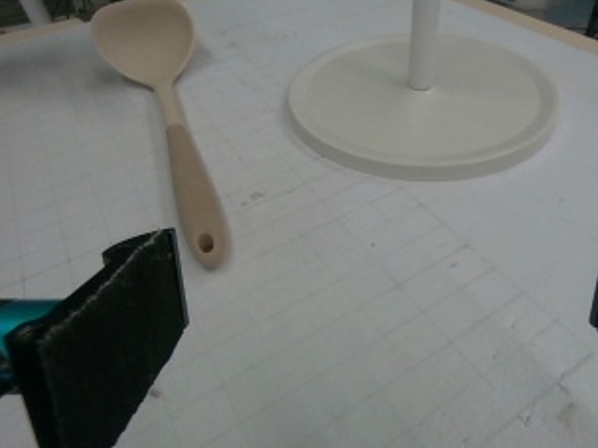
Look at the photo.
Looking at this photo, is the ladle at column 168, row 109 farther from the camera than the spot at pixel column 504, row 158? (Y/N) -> Y
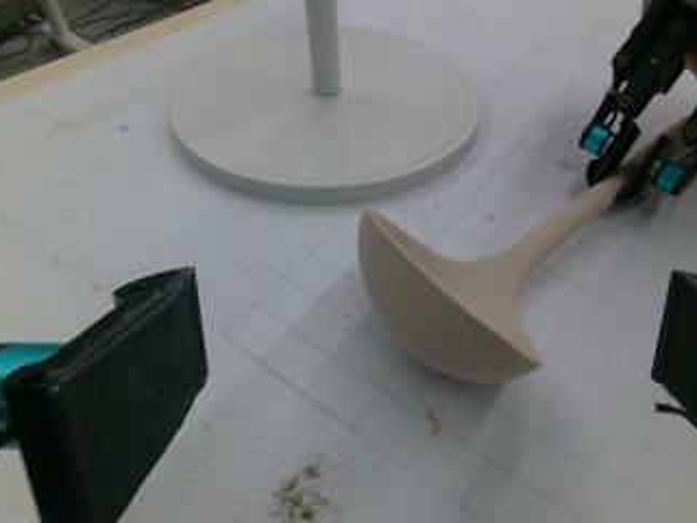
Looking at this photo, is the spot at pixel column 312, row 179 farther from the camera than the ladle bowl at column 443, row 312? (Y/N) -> Y
